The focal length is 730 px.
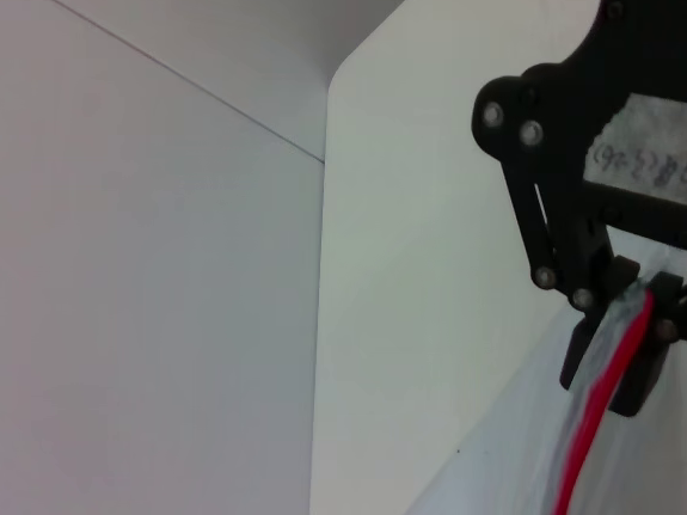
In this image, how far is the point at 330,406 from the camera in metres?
0.460

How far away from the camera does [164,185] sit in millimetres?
445

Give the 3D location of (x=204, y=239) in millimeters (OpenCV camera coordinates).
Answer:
(-87, -11, 457)

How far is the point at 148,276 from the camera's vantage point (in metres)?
0.426

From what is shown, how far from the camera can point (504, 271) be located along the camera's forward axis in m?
0.332

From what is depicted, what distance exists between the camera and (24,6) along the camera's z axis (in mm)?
410

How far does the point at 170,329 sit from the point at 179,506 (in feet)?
0.329

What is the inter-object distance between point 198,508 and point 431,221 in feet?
0.691

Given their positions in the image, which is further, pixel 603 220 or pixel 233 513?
pixel 233 513

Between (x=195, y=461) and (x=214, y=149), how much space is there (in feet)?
0.650

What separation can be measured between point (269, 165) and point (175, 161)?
77mm

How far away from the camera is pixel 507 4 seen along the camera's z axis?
37.9 centimetres

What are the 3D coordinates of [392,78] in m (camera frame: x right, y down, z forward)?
(0.032, -0.118, 0.484)

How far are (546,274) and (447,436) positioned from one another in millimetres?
247

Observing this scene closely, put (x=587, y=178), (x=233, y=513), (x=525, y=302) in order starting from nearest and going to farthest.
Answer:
(x=587, y=178), (x=525, y=302), (x=233, y=513)

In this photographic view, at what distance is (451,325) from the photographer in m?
0.361

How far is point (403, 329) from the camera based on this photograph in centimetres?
40.2

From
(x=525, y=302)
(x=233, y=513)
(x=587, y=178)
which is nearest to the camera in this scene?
(x=587, y=178)

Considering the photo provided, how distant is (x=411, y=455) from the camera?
0.368m

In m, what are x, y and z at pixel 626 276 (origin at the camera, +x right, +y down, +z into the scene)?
(0.042, 0.003, 0.109)

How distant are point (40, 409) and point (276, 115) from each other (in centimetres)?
25.4

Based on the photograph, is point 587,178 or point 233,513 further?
point 233,513

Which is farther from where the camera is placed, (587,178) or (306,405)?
(306,405)
